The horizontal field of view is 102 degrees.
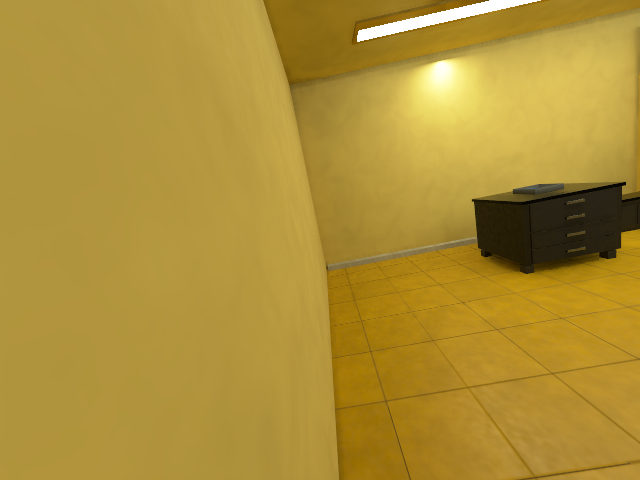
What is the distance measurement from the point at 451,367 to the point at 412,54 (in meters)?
4.483

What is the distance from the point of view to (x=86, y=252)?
0.210 meters

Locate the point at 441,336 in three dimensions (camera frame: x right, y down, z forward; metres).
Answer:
(1.076, 0.854, 2.303)

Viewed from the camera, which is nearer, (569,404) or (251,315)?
(251,315)

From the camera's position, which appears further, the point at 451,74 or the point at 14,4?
the point at 451,74

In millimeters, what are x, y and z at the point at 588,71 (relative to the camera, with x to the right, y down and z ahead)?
(4392, -2756, 4256)

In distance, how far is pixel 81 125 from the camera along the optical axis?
0.749ft

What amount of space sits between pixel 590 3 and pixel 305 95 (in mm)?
4201

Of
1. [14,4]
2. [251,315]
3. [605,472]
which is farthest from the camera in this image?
[605,472]

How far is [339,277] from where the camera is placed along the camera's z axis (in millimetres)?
4336

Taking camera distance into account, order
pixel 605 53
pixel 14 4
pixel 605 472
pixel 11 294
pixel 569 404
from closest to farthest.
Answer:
1. pixel 11 294
2. pixel 14 4
3. pixel 605 472
4. pixel 569 404
5. pixel 605 53

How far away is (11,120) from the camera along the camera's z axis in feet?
0.575

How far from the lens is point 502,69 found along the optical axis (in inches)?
167.67

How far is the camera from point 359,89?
14.202ft

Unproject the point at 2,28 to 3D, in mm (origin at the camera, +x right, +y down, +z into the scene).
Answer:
(-220, -147, 181)

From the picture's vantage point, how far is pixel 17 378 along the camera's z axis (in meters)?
0.152

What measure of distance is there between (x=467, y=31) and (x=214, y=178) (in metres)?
4.924

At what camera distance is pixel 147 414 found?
23.9 cm

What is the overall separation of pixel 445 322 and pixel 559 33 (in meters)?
5.135

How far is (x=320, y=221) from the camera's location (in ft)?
15.559

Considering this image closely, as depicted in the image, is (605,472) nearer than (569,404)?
Yes

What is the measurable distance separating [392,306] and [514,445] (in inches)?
67.29

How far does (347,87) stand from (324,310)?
3709mm
